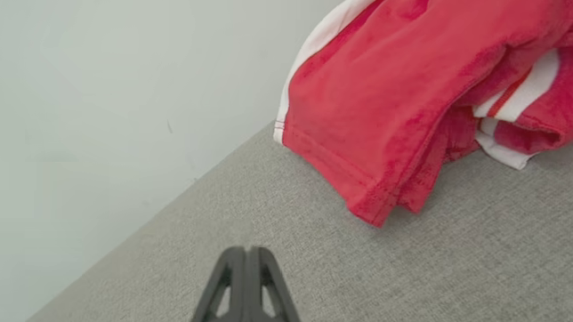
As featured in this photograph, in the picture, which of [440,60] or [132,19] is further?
[132,19]

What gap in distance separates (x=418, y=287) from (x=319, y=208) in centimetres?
8.8

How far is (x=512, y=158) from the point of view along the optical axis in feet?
0.686

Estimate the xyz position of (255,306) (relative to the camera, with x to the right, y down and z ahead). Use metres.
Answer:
(-0.006, 0.028, 0.080)

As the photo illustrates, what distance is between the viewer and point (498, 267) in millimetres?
179

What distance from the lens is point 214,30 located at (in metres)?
0.586

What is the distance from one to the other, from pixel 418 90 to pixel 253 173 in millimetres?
185

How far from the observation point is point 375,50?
237mm

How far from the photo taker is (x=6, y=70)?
53.0cm

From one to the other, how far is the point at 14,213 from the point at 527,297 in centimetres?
67.3

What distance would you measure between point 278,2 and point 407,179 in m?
0.457

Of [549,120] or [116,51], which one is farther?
[116,51]

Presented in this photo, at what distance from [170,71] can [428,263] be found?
1.589 feet

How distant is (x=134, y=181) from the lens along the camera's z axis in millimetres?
640

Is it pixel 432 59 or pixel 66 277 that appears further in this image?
pixel 66 277

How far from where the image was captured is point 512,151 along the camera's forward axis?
21.1 centimetres

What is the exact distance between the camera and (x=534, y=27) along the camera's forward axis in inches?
6.83

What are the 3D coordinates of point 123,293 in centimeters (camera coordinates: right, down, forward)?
(-13.3, 10.8, 33.4)

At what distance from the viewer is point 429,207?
0.715 feet

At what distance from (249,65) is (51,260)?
43.9 centimetres

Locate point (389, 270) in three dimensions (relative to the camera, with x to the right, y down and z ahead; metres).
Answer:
(0.047, 0.052, 0.204)
